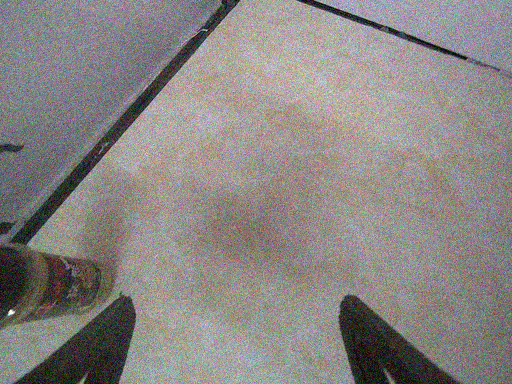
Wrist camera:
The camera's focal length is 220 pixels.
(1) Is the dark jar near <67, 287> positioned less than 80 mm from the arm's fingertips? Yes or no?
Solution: No.
